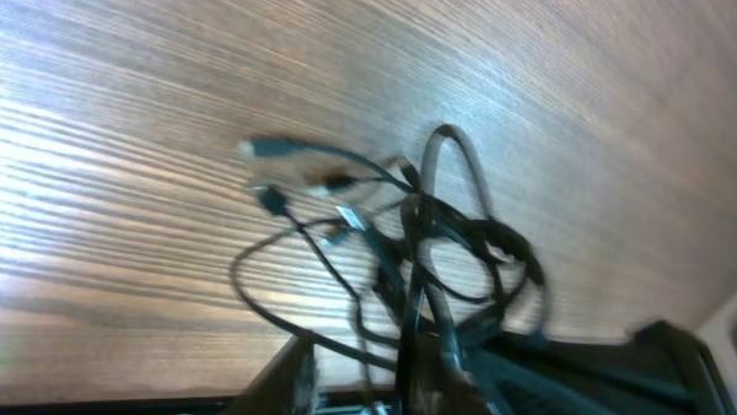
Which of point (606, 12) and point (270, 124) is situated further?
point (606, 12)

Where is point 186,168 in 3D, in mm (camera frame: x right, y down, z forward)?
(-111, -24, 242)

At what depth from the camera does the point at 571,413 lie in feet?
0.477

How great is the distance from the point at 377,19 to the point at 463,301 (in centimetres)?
29.7

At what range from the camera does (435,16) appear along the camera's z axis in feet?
0.814

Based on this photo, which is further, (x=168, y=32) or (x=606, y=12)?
(x=606, y=12)

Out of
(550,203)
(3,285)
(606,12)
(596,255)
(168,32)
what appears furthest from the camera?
(596,255)

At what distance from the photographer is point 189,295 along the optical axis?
29.2cm

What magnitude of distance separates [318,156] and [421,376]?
0.211 metres

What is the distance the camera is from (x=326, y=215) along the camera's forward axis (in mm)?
298

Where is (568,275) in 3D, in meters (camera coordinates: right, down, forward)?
(0.236, 0.081, 0.470)

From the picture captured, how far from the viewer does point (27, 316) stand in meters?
0.255

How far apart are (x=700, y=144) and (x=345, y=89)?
0.409 meters

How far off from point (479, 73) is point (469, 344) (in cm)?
19.8

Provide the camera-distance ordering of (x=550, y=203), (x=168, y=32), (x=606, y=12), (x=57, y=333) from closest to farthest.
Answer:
(x=168, y=32) < (x=57, y=333) < (x=606, y=12) < (x=550, y=203)

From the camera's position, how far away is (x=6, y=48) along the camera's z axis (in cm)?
18.2

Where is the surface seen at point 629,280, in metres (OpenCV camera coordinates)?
(0.353, 0.099, 0.536)

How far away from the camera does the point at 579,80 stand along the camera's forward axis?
1.043 ft

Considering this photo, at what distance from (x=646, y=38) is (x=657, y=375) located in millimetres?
287

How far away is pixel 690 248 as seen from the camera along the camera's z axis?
0.550 meters

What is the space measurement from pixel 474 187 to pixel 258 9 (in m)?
0.215

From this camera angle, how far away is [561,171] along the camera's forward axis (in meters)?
0.367

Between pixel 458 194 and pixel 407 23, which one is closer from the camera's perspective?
pixel 407 23
